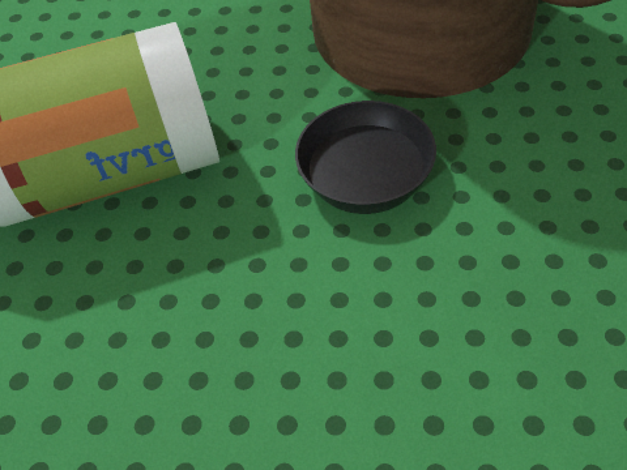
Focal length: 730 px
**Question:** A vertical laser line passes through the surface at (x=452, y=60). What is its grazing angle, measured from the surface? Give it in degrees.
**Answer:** 0

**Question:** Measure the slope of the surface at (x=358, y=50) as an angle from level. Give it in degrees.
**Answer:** 90

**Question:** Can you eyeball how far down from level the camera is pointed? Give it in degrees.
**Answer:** 53

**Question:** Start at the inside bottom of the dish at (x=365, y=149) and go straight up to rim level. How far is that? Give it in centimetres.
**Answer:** 1

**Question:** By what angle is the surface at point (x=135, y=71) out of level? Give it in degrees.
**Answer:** 21

